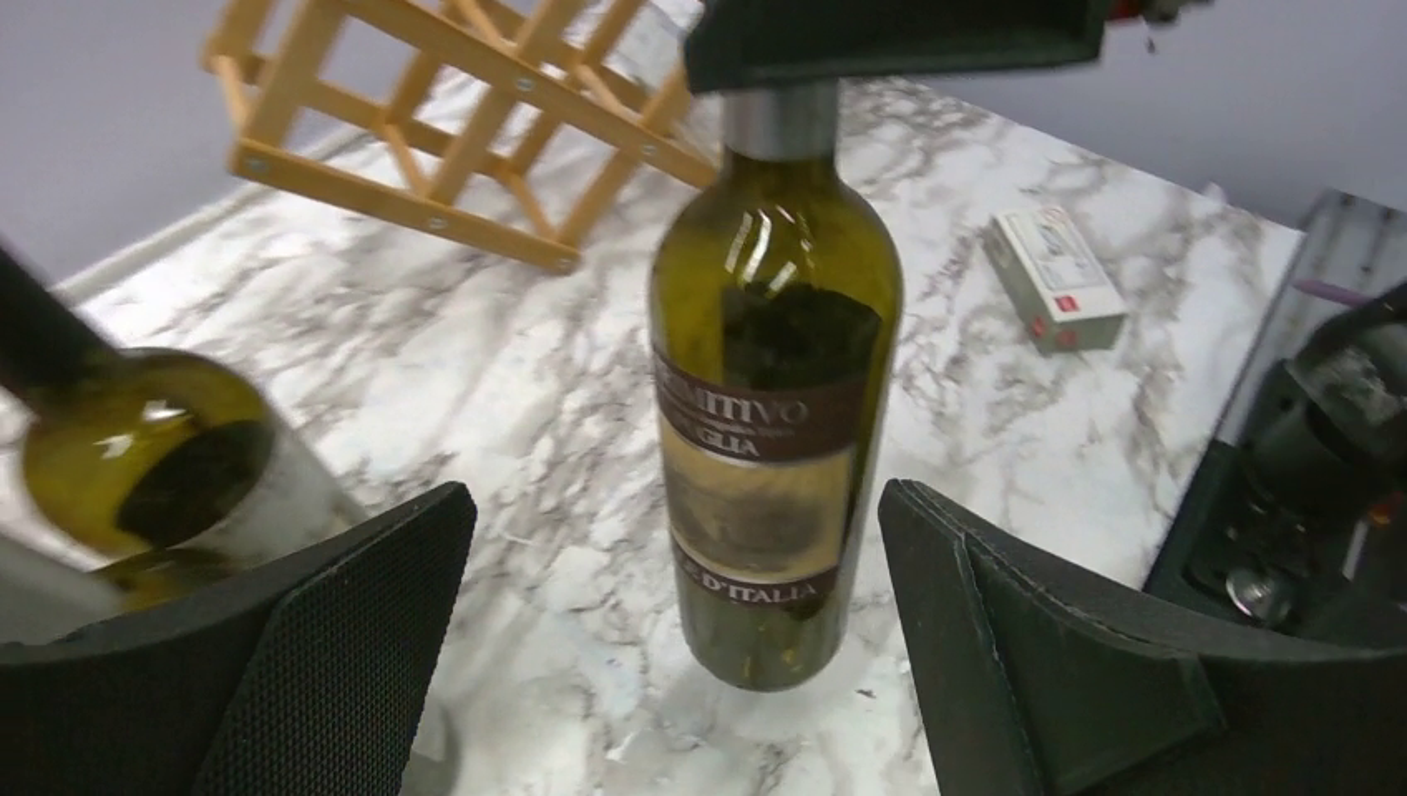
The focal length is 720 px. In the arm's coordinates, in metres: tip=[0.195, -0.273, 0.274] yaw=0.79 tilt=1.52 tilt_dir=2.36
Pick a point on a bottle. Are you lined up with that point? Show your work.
Bottle: at (774, 281)
Going straight down, the gripper lands at: (696, 760)
Error right in the image ≈ 0.024 m
Error up in the image ≈ 0.059 m
Image right, in the arm's axes = (cos(yaw), sin(yaw)) = (cos(0.79), sin(0.79)) = (0.704, 0.710)
Image up, in the arm's axes = (-sin(yaw), cos(yaw)) = (-0.710, 0.704)
Move = error right · image right + error up · image up = 0.024 · (0.704, 0.710) + 0.059 · (-0.710, 0.704) = (-0.025, 0.059) m
New position = tip + move = (0.195, -0.273) + (-0.025, 0.059) = (0.170, -0.214) m
Distance to move = √((-0.025)² + 0.059²) = 0.064 m
Lined up (within 0.02 m)? 0.064 ≥ 0.02, so no
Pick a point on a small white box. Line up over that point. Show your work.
Small white box: at (1067, 299)
Going straight down, the gripper lands at: (696, 760)
Error right in the image ≈ 0.251 m
Error up in the image ≈ 0.274 m
Image right, in the arm's axes = (cos(yaw), sin(yaw)) = (cos(0.79), sin(0.79)) = (0.704, 0.710)
Image up, in the arm's axes = (-sin(yaw), cos(yaw)) = (-0.710, 0.704)
Move = error right · image right + error up · image up = 0.251 · (0.704, 0.710) + 0.274 · (-0.710, 0.704) = (-0.018, 0.371) m
New position = tip + move = (0.195, -0.273) + (-0.018, 0.371) = (0.177, 0.098) m
Distance to move = √((-0.018)² + 0.371²) = 0.371 m
Lined up before the move (within 0.02 m)? 0.371 ≥ 0.02, so no
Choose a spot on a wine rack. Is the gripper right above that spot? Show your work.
Wine rack: at (510, 48)
Going straight down, the gripper lands at: (696, 760)
Error right in the image ≈ -0.107 m
Error up in the image ≈ 0.347 m
Image right, in the arm's axes = (cos(yaw), sin(yaw)) = (cos(0.79), sin(0.79)) = (0.704, 0.710)
Image up, in the arm's axes = (-sin(yaw), cos(yaw)) = (-0.710, 0.704)
Move = error right · image right + error up · image up = -0.107 · (0.704, 0.710) + 0.347 · (-0.710, 0.704) = (-0.322, 0.168) m
New position = tip + move = (0.195, -0.273) + (-0.322, 0.168) = (-0.127, -0.105) m
Distance to move = √((-0.322)² + 0.168²) = 0.363 m
Lined up (within 0.02 m)? 0.363 ≥ 0.02, so no
